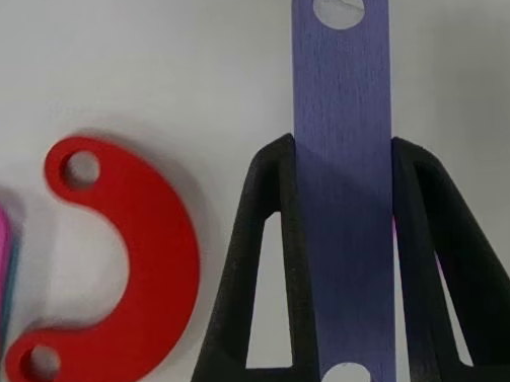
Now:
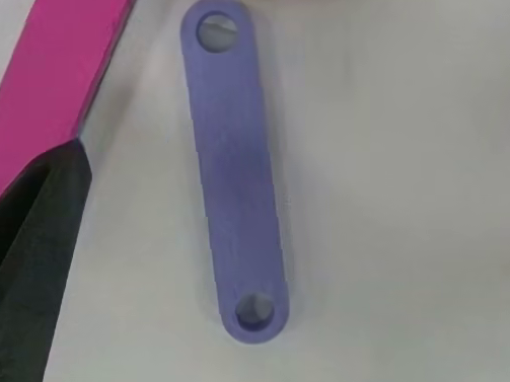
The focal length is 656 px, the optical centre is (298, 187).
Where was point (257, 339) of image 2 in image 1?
out of view
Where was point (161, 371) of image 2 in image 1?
out of view
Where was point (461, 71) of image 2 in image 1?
out of view
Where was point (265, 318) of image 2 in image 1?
out of view
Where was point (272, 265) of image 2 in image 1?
out of view
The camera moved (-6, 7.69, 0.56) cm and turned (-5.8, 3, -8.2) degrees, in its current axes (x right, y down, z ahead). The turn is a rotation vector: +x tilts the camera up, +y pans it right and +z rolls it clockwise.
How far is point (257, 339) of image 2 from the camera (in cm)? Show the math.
Same point in image 1: out of view, so can't triangulate
Depth ~ 16.8 cm
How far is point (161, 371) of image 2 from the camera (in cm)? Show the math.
Same point in image 1: out of view, so can't triangulate
Depth ~ 17.4 cm
